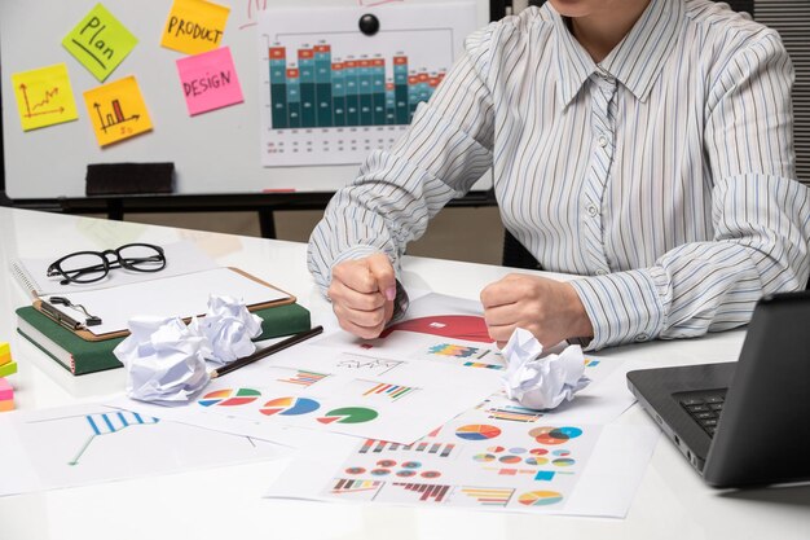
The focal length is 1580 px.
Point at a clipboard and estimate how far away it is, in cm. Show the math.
Position in the image: (155, 288)
Edge pixels: (39, 311), (293, 295)
Size in the image = √((293 − 39)² + (311 − 295)²) = 255 px
True size ≈ 27.7 cm
Depth = focal length × true size ÷ size in the image = 1580 × 27.7 ÷ 255 = 171.6 cm
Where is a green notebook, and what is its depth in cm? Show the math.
Position in the image: (102, 350)
Edge pixels: (25, 337), (309, 321)
Size in the image = √((309 − 25)² + (337 − 321)²) = 284 px
True size ≈ 29.3 cm
Depth = focal length × true size ÷ size in the image = 1580 × 29.3 ÷ 284 = 163.0 cm
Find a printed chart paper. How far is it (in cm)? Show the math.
Position in the image: (487, 469)
Edge pixels: (269, 488), (646, 461)
Size in the image = √((646 − 269)² + (488 − 461)²) = 378 px
True size ≈ 31.8 cm
Depth = focal length × true size ÷ size in the image = 1580 × 31.8 ÷ 378 = 132.9 cm
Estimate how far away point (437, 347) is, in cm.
161.4
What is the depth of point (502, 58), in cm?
200.1
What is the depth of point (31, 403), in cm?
149.4
